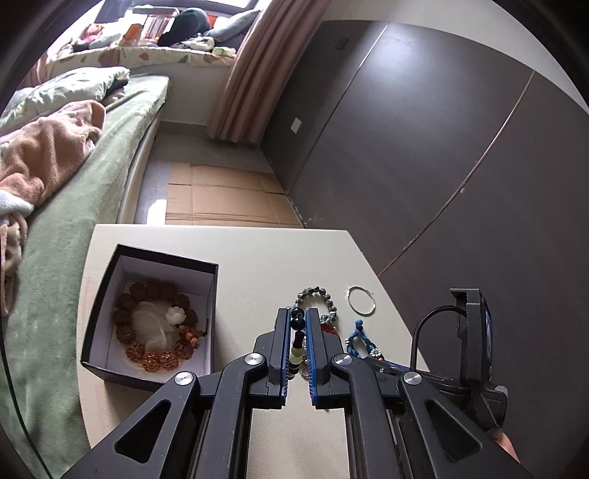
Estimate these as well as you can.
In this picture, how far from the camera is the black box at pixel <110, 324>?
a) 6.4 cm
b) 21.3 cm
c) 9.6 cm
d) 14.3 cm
d

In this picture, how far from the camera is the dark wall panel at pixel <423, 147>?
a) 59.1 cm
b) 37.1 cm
a

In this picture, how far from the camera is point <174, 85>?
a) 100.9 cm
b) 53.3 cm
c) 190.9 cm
a

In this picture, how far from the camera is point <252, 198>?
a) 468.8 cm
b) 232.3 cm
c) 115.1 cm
c

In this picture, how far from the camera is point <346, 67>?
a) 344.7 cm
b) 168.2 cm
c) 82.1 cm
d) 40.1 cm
c

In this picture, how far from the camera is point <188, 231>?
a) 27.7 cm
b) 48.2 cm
a

